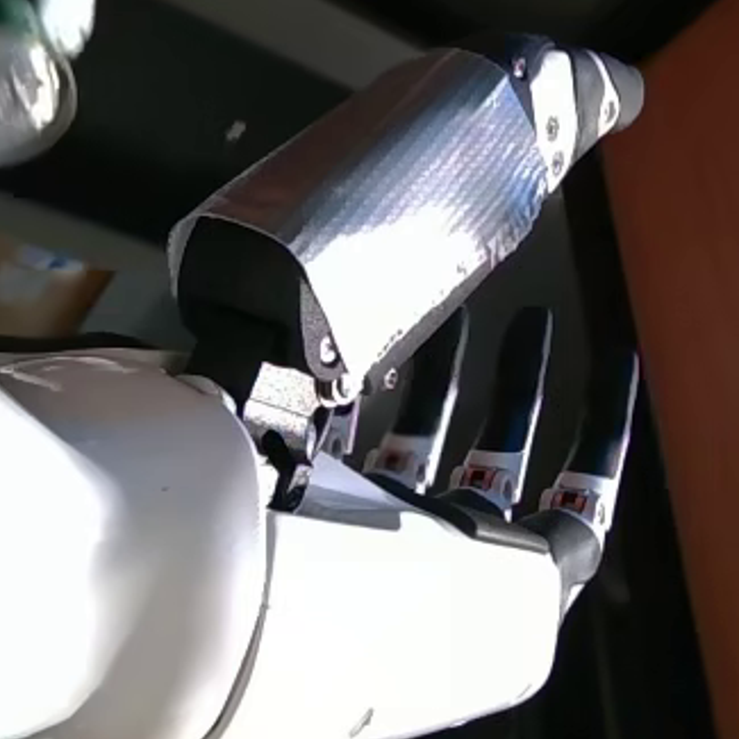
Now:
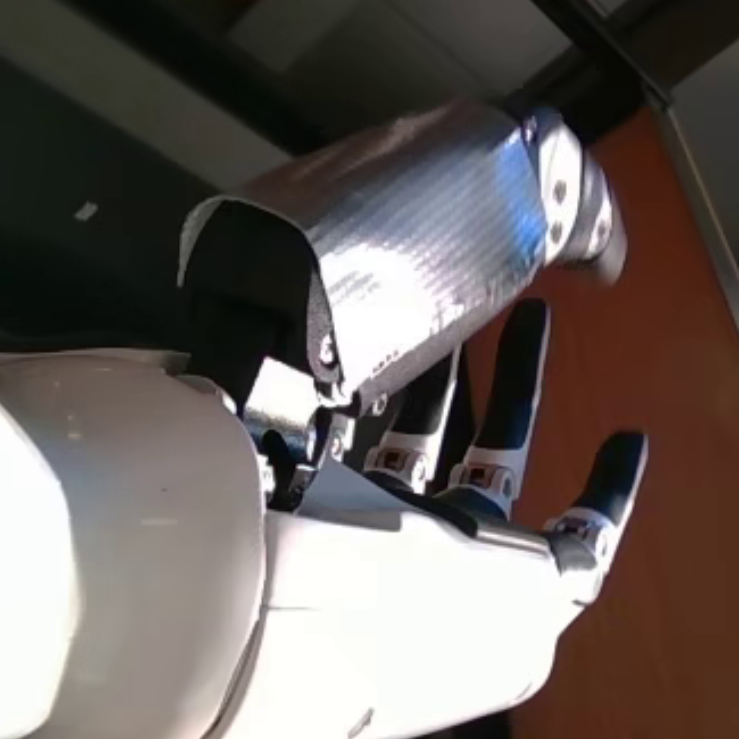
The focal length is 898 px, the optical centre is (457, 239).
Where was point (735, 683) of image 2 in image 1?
out of view
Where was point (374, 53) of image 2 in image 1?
out of view
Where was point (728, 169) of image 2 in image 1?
out of view
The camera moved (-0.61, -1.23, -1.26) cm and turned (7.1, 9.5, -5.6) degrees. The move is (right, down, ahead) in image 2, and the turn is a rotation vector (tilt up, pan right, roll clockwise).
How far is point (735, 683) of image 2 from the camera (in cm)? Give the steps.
In image 1: out of view, so can't triangulate
Estimated depth ≈ 50.7 cm
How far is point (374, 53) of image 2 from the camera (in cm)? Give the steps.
In image 1: out of view, so can't triangulate
Estimated depth ≈ 272.4 cm
